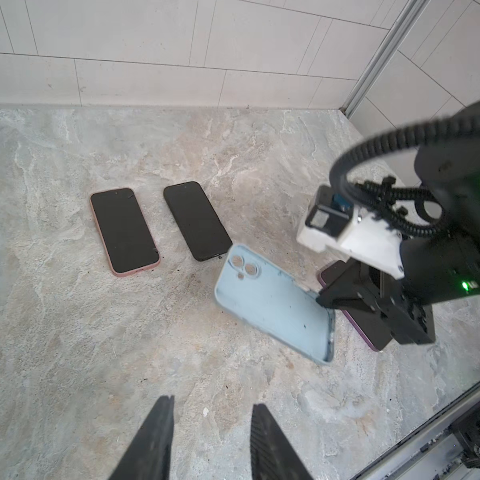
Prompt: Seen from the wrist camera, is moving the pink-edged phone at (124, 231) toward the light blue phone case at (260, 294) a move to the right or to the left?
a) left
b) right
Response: b

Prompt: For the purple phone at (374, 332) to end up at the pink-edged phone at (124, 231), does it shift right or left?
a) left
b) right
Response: a

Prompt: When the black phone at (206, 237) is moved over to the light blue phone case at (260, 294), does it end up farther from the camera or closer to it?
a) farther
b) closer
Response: b

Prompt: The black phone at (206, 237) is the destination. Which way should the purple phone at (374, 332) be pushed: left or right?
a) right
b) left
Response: b

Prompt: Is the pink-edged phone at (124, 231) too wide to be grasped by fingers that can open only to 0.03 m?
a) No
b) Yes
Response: b

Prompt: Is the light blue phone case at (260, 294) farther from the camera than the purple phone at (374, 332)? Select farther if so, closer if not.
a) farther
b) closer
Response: b

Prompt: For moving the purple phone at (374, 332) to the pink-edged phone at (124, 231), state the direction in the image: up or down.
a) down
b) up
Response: b

